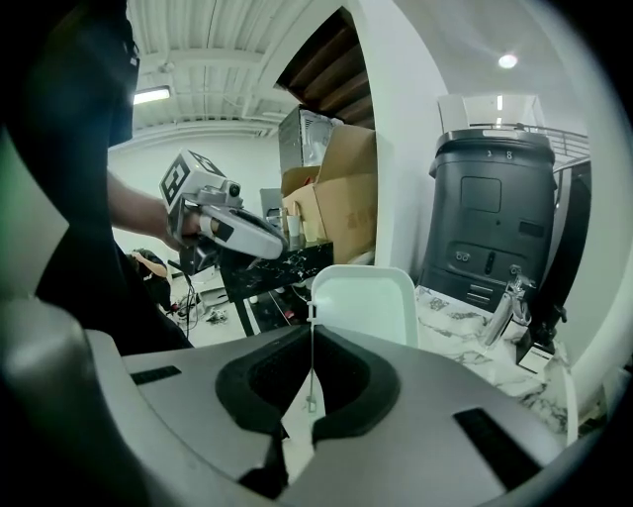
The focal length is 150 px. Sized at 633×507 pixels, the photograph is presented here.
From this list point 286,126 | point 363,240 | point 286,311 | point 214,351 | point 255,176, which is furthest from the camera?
point 255,176

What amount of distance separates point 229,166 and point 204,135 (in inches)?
32.03

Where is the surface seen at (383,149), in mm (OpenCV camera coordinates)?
(313, -474, 587)

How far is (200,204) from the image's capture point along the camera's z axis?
0.155m

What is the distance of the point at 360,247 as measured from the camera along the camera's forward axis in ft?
2.857

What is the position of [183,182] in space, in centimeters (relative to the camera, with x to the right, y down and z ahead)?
(-16.3, -8.3, 13.9)

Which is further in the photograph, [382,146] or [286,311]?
[286,311]

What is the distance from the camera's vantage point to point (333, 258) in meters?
0.755

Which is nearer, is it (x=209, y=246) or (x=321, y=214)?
(x=209, y=246)

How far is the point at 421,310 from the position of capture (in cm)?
32.7

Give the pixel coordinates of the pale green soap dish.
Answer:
(363, 303)

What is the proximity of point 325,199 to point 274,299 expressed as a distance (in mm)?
821

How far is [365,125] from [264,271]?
2.207 meters

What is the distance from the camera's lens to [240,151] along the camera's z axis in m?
2.393

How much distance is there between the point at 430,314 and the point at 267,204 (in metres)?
2.952

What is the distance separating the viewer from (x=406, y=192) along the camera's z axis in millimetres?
661

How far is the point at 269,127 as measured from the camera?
2.236 meters

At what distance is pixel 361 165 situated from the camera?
2.403ft
